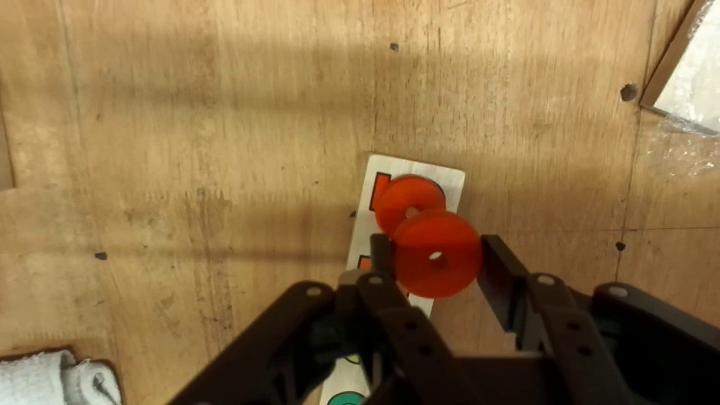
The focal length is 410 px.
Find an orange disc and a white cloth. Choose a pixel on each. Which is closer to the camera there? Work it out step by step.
Orange disc: at (439, 255), depth ~ 16.2 cm
White cloth: at (43, 378), depth ~ 22.8 cm
Comparison: 16.2 < 22.8
Closer to the camera: orange disc
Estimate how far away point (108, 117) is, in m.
0.21
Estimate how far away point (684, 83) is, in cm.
21.3
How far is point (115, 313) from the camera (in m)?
0.24
